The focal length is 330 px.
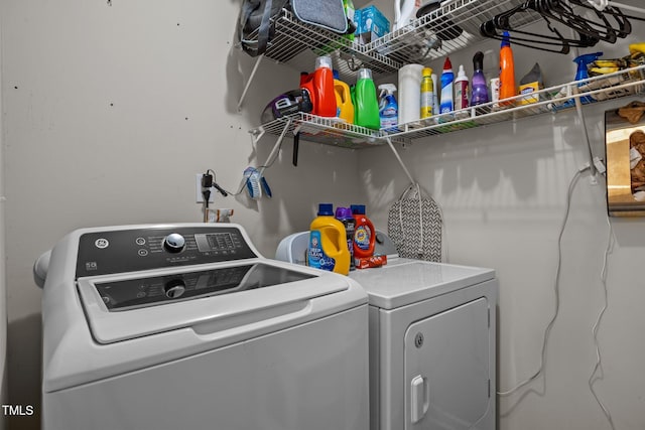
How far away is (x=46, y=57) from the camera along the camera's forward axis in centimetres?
136

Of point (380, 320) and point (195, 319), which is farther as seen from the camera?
point (380, 320)

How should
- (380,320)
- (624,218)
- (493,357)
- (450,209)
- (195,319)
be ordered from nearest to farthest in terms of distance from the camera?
1. (195,319)
2. (380,320)
3. (624,218)
4. (493,357)
5. (450,209)

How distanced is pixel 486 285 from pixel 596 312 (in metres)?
0.46

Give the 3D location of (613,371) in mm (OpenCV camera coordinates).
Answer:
(1275, 685, 1456)

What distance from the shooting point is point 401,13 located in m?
1.86

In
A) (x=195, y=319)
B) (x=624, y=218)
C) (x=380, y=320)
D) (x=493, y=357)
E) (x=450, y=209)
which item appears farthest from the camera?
(x=450, y=209)

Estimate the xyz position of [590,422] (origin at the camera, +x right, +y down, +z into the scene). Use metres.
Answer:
(1.22, 0.95, 1.52)

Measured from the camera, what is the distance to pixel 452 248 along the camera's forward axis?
2.01 metres

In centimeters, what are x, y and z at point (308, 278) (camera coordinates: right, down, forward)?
(-5, 22, 113)

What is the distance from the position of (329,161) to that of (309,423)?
1736 millimetres

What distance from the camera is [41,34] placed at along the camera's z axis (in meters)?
1.35

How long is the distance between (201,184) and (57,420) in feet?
4.30

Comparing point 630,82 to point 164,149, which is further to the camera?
point 164,149

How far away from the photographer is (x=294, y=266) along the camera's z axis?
1315 millimetres

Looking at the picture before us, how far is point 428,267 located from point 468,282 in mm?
323

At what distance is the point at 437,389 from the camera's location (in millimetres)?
1330

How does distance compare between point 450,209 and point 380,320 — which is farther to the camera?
point 450,209

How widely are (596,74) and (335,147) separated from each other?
58.3 inches

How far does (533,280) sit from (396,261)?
709 millimetres

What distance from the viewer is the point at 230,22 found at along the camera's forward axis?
188 cm

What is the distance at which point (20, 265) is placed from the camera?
1314mm

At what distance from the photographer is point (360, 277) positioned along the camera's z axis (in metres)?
1.55
